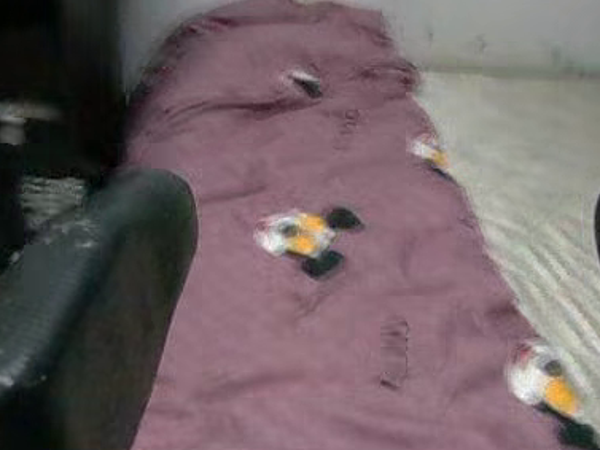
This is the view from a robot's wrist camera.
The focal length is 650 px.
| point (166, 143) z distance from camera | 35.7 inches |
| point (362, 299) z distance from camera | 26.6 inches |
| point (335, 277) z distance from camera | 27.7 inches |
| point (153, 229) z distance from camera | 3.5 inches |
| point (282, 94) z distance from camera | 40.4 inches |
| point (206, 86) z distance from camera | 39.8 inches |
